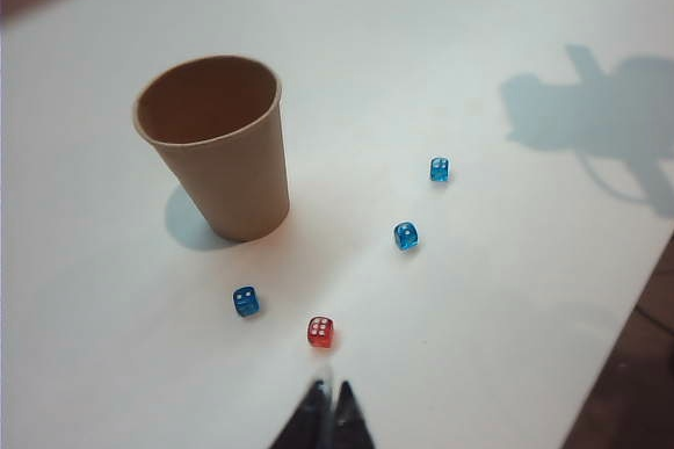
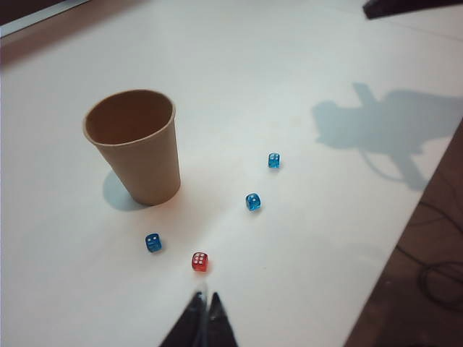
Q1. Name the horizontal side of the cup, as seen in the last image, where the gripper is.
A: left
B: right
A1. B

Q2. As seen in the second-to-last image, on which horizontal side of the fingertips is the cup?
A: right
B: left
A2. B

